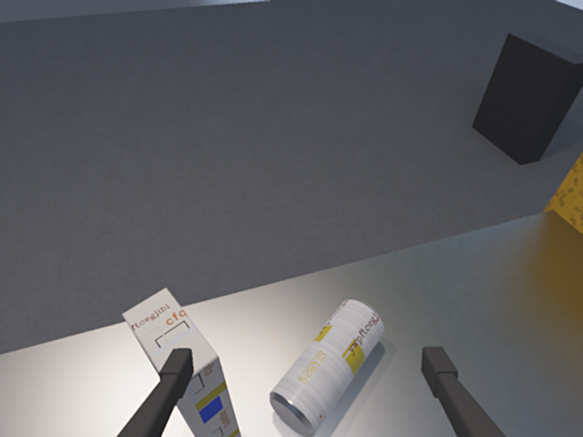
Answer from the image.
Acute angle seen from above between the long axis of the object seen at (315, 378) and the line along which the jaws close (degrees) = 52
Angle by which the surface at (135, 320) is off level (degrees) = 0
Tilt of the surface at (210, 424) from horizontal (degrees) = 90
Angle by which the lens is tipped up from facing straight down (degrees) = 45
